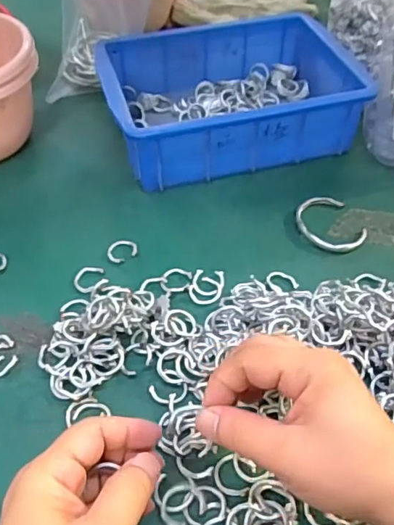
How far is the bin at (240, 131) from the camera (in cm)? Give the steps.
Edge pixels: (114, 119), (365, 68)
True span ≈ 26.5 cm
Span in pixels = sqrt((365 - 114)^2 + (119 - 68)^2) = 256 px
Focal length ≈ 510 px
Distance from the camera = focal length * true span / span in pixels = 510 * 26.5 / 256 = 52.8 cm
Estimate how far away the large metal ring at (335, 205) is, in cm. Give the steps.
Edge pixels: (297, 229), (367, 229)
True span ≈ 6.3 cm
Span in pixels = 367 - 297 = 70 px
Distance from the camera = focal length * true span / span in pixels = 510 * 6.3 / 70 = 45.9 cm
